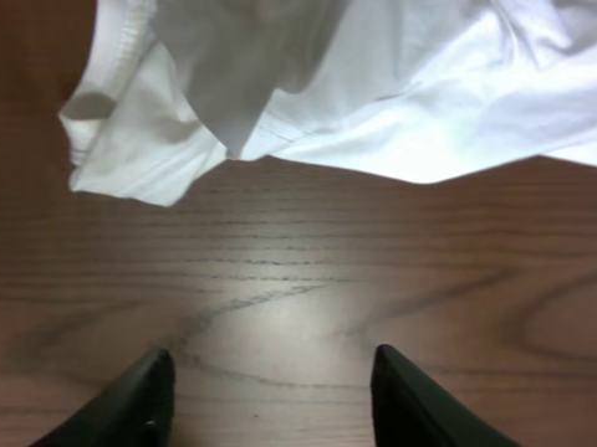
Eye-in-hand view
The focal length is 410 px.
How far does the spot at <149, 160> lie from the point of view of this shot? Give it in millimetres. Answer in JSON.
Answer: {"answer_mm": 165}
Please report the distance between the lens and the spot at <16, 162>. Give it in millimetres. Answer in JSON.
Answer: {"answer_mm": 189}
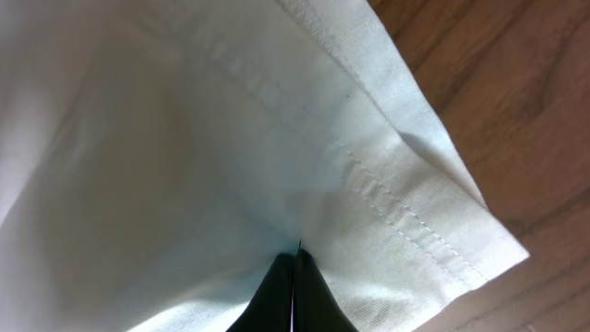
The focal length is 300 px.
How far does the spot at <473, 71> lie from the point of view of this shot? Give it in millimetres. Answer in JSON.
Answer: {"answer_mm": 87}
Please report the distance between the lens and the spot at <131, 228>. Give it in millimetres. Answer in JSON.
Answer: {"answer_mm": 95}
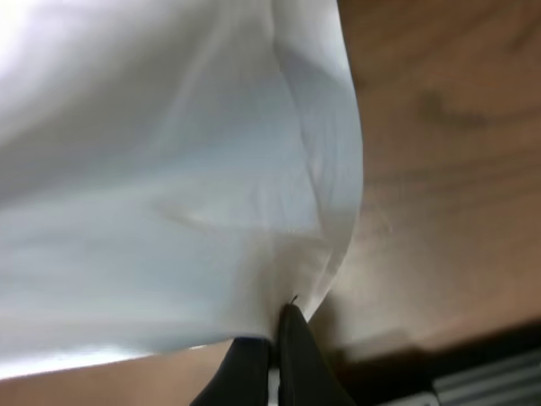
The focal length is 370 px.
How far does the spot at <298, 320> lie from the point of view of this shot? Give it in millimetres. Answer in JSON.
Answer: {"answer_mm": 83}
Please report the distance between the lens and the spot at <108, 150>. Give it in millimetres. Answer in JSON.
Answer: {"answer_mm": 206}
